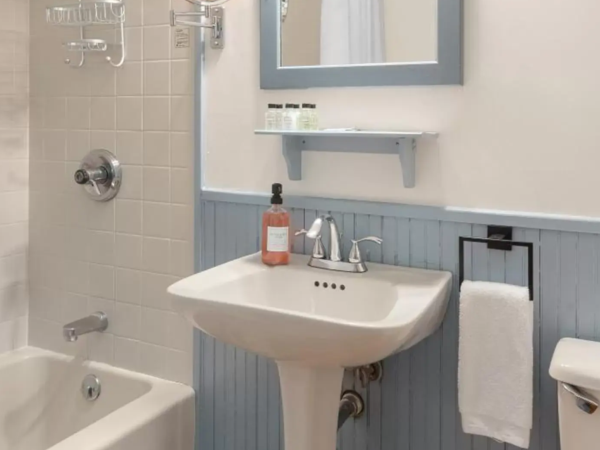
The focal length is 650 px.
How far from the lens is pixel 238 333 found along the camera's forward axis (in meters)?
1.37

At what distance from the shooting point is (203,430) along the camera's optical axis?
2.08m

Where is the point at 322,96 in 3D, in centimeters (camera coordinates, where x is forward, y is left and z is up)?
(179, -6, 36)

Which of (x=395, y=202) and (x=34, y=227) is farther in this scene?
(x=34, y=227)

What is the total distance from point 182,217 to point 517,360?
1.08m

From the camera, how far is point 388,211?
1.71m

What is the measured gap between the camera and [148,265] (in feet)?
6.93

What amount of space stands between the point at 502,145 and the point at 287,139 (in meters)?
0.57

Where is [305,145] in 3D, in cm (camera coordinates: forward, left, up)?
(182, -1, 22)

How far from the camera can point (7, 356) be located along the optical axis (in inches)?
90.3

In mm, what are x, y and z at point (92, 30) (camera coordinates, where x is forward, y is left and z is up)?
(2157, 704, 660)

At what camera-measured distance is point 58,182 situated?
2270 millimetres

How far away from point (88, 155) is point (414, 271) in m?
1.17

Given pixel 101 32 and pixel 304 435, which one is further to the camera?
pixel 101 32

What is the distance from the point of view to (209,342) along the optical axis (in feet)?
6.64

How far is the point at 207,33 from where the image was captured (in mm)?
1922

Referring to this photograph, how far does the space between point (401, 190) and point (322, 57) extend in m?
0.42

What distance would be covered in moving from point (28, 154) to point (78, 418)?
95 centimetres

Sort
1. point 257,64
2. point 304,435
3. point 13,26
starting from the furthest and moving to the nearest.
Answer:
1. point 13,26
2. point 257,64
3. point 304,435

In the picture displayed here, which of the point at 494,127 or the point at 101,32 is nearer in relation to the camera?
the point at 494,127

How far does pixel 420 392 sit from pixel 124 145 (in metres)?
1.20

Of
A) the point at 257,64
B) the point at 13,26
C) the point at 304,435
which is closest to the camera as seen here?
the point at 304,435

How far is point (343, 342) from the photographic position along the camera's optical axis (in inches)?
49.8
